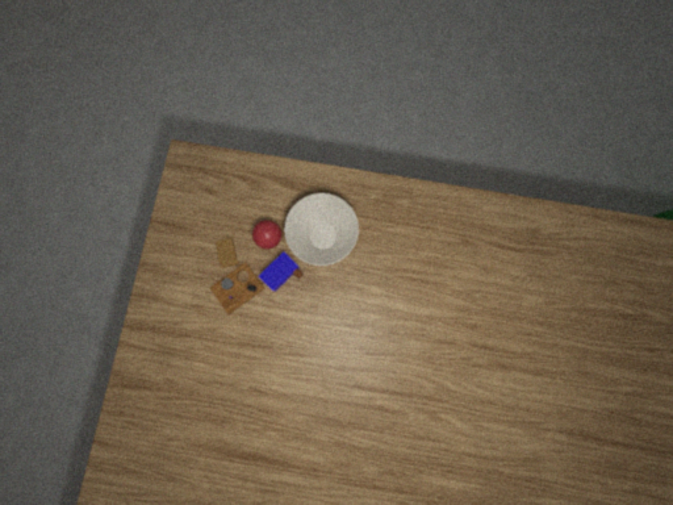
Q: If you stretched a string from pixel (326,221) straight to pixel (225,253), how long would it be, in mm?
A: 242
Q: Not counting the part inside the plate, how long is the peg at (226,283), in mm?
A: 11
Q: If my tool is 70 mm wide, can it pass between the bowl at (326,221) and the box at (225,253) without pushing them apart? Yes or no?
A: yes
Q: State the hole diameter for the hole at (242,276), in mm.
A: 27
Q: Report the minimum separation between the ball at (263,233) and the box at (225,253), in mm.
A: 54
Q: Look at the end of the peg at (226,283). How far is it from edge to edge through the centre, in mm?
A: 25
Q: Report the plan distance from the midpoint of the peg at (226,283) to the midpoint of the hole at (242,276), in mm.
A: 36
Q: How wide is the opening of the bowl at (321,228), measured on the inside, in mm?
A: 152
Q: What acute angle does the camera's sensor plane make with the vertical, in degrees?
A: 81
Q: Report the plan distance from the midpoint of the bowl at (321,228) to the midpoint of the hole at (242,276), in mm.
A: 203
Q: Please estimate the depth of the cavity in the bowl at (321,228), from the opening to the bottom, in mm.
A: 76
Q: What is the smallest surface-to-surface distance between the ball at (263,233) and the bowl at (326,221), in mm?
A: 30
